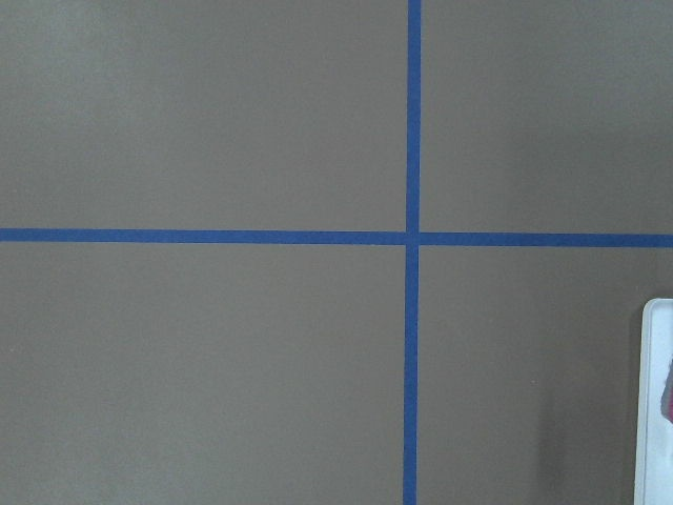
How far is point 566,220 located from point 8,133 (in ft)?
1.423

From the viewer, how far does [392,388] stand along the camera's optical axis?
0.371m

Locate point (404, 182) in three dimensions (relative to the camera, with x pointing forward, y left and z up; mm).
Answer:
(372, -51, 55)

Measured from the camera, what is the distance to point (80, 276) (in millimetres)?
377

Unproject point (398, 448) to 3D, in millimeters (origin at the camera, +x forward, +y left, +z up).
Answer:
(370, -46, -146)

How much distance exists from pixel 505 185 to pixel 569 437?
0.195 m

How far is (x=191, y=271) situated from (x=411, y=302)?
0.169m

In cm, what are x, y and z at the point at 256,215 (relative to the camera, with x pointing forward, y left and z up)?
(37.4, 6.2, 3.1)

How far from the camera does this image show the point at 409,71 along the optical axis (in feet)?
1.221

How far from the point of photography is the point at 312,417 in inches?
14.64

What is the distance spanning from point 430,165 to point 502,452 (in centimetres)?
22.3

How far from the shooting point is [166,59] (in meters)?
0.377

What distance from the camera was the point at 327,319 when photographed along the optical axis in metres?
0.372

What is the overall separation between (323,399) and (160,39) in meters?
0.303

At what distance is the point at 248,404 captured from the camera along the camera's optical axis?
0.373 metres

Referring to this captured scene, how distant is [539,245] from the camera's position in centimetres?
36.9

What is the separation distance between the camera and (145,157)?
0.377 meters

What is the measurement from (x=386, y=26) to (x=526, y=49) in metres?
0.107
